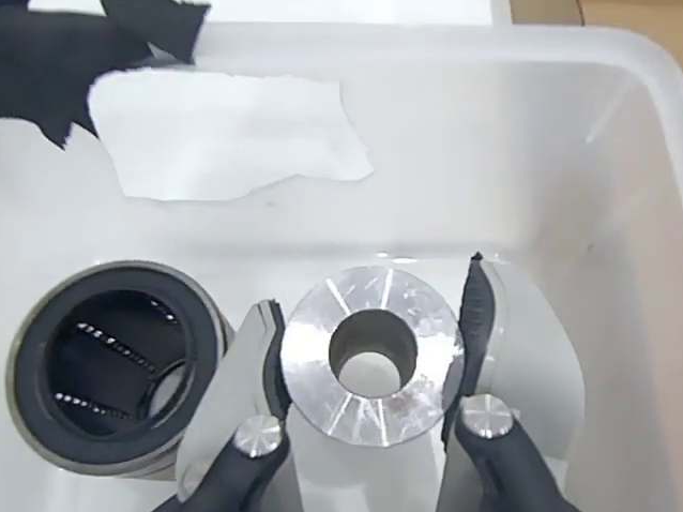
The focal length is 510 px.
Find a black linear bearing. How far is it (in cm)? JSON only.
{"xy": [111, 372], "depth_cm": 14.7}
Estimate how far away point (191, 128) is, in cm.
13.8
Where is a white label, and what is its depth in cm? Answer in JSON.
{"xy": [226, 133], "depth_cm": 14.1}
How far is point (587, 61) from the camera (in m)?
0.12
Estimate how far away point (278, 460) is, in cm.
8.5
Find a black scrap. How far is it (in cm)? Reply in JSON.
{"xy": [35, 66], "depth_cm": 11.7}
